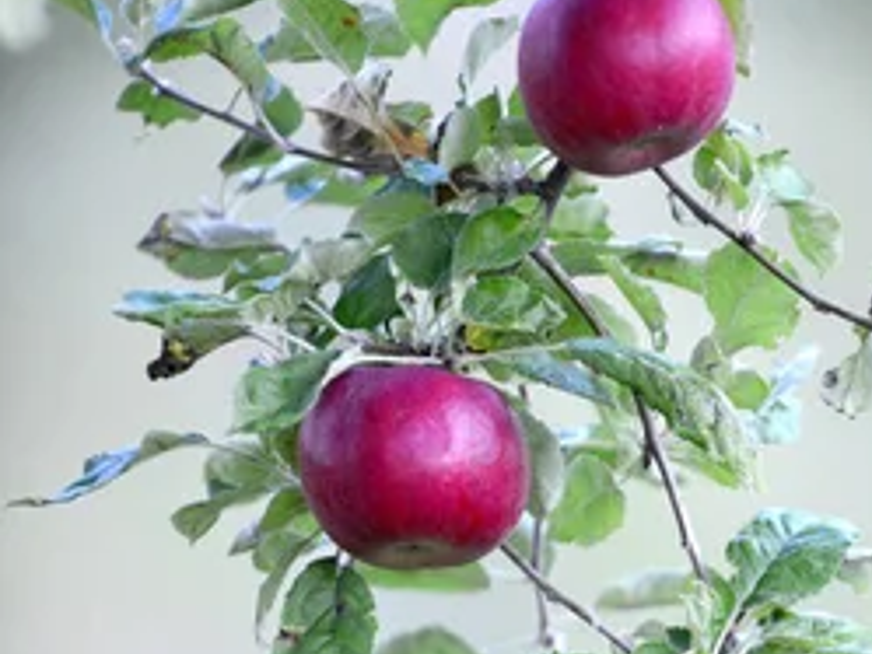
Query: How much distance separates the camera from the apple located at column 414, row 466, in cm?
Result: 88.7
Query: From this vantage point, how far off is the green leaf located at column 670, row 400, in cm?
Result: 89.7
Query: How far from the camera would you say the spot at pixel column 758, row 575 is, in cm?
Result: 95.5
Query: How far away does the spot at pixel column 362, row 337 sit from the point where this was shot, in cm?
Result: 92.6
